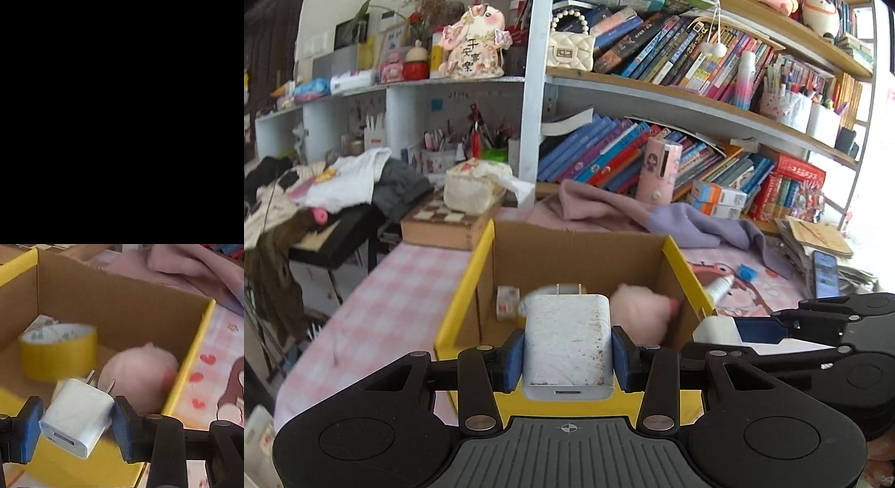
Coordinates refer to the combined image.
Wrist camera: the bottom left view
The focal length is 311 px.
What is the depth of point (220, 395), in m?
0.35
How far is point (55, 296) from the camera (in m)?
0.42
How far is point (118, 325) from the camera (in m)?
0.39
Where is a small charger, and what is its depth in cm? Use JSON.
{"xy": [78, 419], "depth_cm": 12.4}
